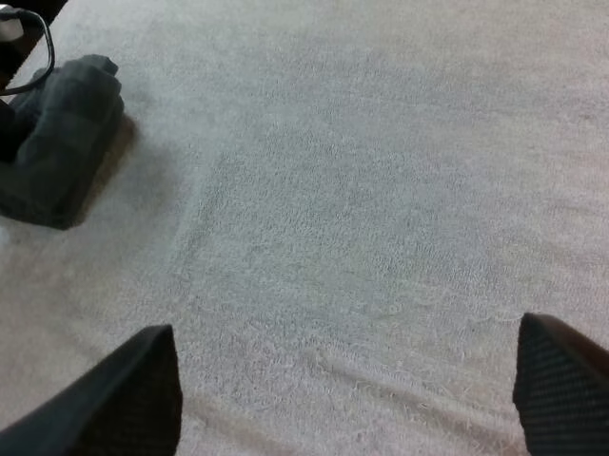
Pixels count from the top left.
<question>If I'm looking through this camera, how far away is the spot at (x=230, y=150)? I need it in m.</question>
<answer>It's roughly 0.562 metres from the lens.</answer>
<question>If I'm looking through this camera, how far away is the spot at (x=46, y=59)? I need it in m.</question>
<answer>It's roughly 0.724 metres from the lens.</answer>
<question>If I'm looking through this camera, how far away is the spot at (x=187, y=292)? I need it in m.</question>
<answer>It's roughly 0.499 metres from the lens.</answer>
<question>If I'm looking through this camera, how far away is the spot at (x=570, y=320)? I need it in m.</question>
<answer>It's roughly 0.393 metres from the lens.</answer>
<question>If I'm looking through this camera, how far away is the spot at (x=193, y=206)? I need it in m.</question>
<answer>It's roughly 0.543 metres from the lens.</answer>
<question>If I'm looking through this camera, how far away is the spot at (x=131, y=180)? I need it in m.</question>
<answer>It's roughly 0.580 metres from the lens.</answer>
